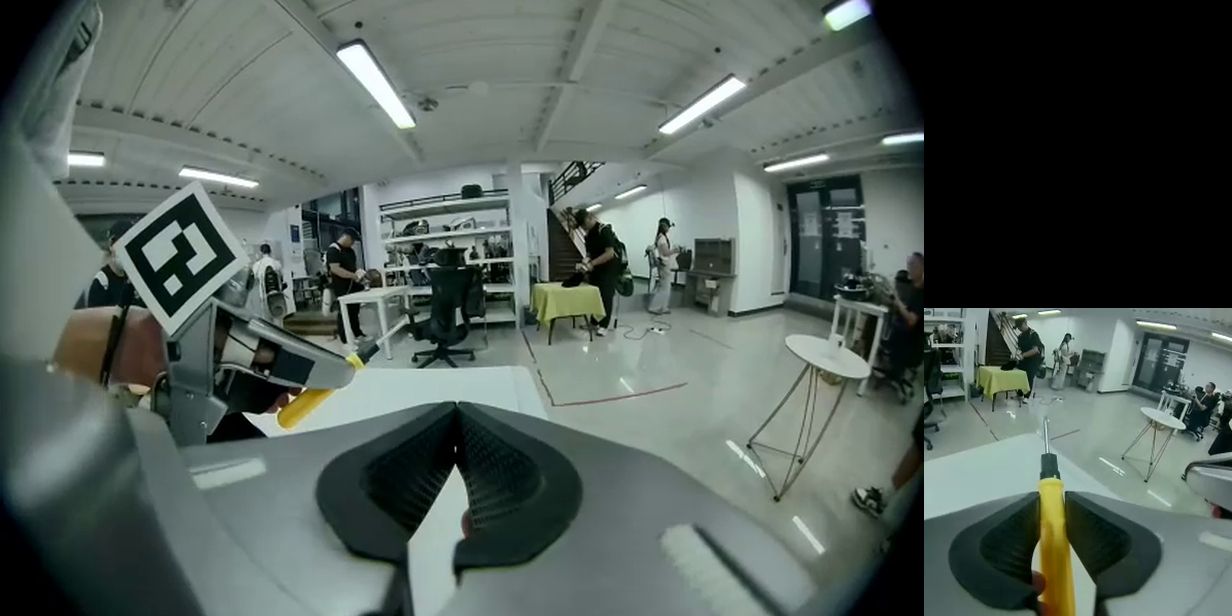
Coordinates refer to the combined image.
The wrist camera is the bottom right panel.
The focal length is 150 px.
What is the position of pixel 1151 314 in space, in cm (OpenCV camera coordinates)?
(252.5, -429.6, 326.7)

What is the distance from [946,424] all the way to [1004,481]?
6.899 feet

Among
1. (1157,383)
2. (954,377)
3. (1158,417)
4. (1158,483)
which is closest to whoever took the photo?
(1158,417)

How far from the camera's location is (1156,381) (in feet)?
18.43

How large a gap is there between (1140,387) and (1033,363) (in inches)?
212.28

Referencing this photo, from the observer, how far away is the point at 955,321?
1275mm

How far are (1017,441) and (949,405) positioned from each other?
261.7cm

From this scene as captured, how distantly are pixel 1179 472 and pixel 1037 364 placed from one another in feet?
9.49

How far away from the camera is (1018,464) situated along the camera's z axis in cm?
37.5

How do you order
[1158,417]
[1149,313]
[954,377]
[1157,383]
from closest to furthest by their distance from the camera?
1. [1158,417]
2. [954,377]
3. [1149,313]
4. [1157,383]

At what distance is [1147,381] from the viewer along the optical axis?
5.80 metres

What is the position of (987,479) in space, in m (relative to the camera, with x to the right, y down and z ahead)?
(-0.194, 0.047, 0.311)

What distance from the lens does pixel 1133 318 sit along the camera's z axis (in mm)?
3747

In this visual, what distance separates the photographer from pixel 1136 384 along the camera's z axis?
6086mm

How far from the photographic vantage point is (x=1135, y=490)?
1.67 meters

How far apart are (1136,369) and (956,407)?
6713 mm

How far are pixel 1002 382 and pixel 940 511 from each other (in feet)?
7.62

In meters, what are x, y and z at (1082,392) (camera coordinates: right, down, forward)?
(0.160, -1.992, 4.230)

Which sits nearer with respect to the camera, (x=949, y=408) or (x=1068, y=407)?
(x=949, y=408)

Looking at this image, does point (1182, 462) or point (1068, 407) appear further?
point (1068, 407)

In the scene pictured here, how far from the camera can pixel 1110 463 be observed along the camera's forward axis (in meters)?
1.93

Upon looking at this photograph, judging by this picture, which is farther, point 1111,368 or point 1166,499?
point 1111,368

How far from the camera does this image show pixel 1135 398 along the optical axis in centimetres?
527.1
